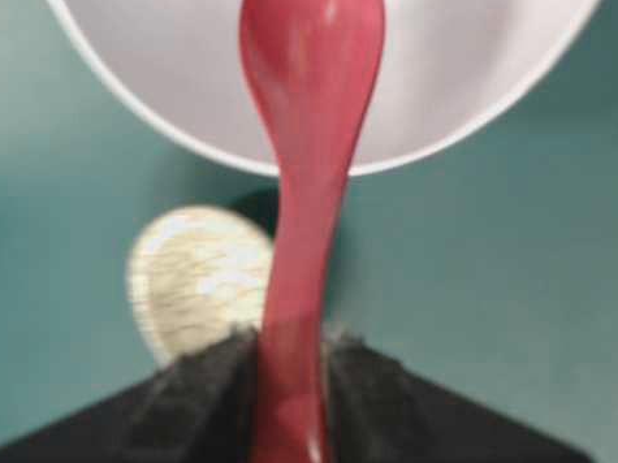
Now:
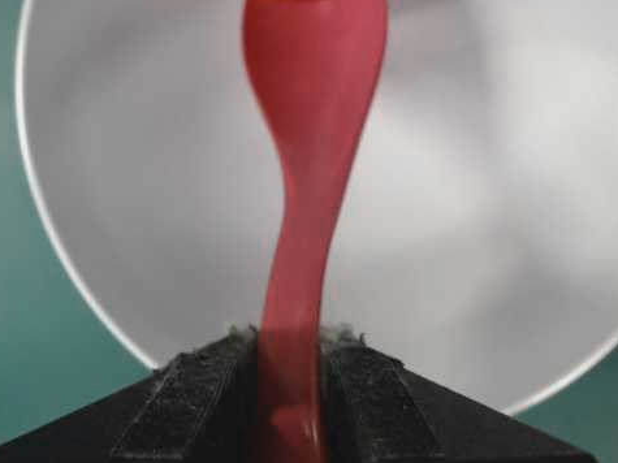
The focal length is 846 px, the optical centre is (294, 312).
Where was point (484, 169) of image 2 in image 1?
out of view
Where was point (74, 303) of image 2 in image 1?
[96, 96]
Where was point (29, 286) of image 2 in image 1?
[54, 84]
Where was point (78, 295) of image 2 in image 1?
[99, 89]
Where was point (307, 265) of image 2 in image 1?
moved
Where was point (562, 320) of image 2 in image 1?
[522, 51]
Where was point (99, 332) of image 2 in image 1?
[121, 122]
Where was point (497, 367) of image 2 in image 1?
[464, 102]
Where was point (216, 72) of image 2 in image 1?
out of view
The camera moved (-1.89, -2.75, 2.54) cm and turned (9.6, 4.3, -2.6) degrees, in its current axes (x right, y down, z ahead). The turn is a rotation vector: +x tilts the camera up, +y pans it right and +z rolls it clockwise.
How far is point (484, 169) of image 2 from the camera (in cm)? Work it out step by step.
In image 1: out of view, so can't triangulate
Estimated depth ≈ 22.4 cm
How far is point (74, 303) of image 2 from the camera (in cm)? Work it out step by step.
In image 1: (96, 96)
Lens distortion: small
With the camera's turn undone = (96, 96) rotated by (-9.6, -4.3, 2.6) degrees = (41, 229)
Parallax in y = 229 - 303 = -74 px
Pixels from centre = 229 - 312 = -83 px
Depth = (focal length * move down - pixels from centre * move ahead) / parallax = (846 * (-2.75) - (-83) * 2.54) / (-74) = (-2326.5 - (-210.82)) / (-74) = -2115.68 / (-74) = 28.6 cm
